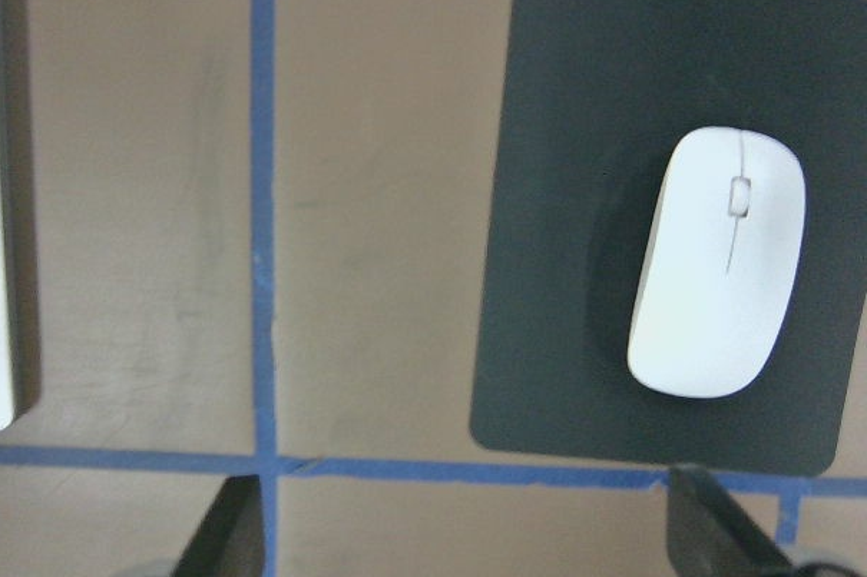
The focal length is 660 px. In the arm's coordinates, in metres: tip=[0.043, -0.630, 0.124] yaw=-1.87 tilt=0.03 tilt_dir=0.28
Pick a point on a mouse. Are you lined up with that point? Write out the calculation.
Mouse: at (721, 255)
Going straight down, the gripper lands at: (445, 357)
Offset right in the picture ≈ 0.109 m
Offset up in the picture ≈ 0.046 m
Picture right, in the arm's axes = (cos(yaw), sin(yaw)) = (cos(-1.87), sin(-1.87)) = (-0.295, -0.956)
Picture up, in the arm's axes = (-sin(yaw), cos(yaw)) = (0.956, -0.295)
Move = offset right · picture right + offset up · picture up = 0.109 · (-0.295, -0.956) + 0.046 · (0.956, -0.295) = (0.012, -0.118) m
Goal = tip + move = (0.043, -0.630) + (0.012, -0.118) = (0.055, -0.748) m
Length of the move = √(0.012² + (-0.118)²) = 0.119 m
Lined up (within 0.02 m)? 0.119 ≥ 0.02, so no
